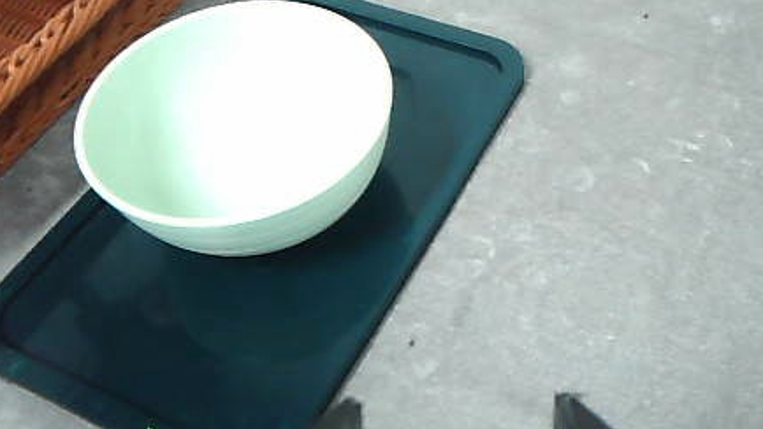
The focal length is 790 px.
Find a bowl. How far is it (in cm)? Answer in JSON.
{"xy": [231, 132], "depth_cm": 38.7}
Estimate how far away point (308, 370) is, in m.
0.33
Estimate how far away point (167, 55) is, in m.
0.37
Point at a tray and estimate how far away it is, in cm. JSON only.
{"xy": [206, 357], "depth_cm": 33.6}
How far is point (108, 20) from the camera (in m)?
0.42
